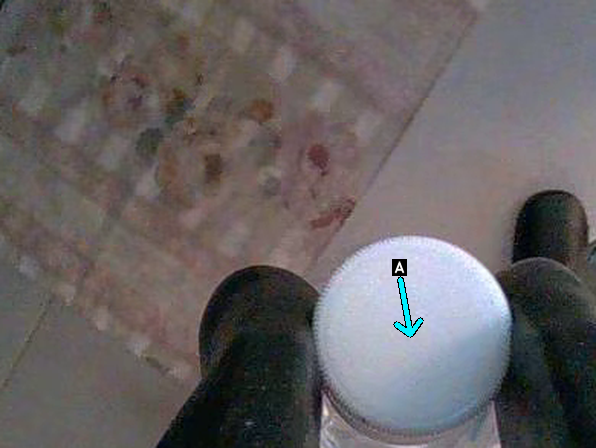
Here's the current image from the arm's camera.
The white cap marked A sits 8 centimeters from the camera.
